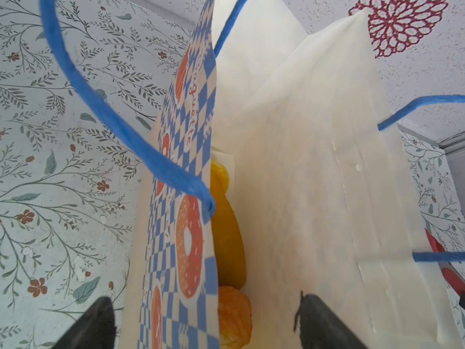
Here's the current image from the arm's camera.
fingers -> the paper bag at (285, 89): lateral, vertical, depth?
a: left: 8.0 centimetres, up: 2.9 centimetres, forward: 20.9 centimetres
b: right: 8.0 centimetres, up: 2.9 centimetres, forward: 20.9 centimetres
c: left: 8.0 centimetres, down: 2.9 centimetres, forward: 20.9 centimetres
d: right: 8.0 centimetres, down: 2.9 centimetres, forward: 20.9 centimetres
-> b
